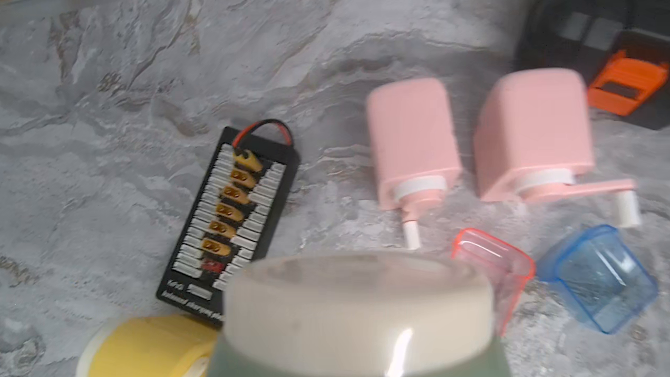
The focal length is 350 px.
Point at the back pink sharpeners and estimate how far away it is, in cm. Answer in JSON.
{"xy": [413, 142], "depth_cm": 22.0}
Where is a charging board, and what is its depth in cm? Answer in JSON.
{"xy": [230, 226], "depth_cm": 28.2}
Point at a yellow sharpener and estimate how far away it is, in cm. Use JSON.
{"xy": [143, 369], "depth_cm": 20.2}
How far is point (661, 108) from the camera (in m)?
0.252
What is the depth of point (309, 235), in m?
0.293
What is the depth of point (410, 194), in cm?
22.3
